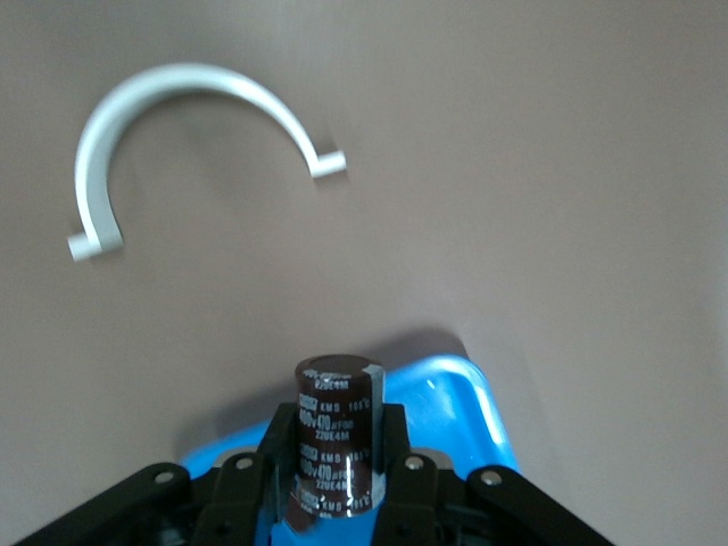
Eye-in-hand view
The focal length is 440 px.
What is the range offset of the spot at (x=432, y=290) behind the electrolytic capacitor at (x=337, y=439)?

Approximately 217 millimeters.

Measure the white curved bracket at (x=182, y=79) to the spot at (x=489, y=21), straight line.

Approximately 212 millimeters.

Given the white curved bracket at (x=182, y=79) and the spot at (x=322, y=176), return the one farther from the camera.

The spot at (x=322, y=176).

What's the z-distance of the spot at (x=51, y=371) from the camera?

Approximately 345 millimeters.

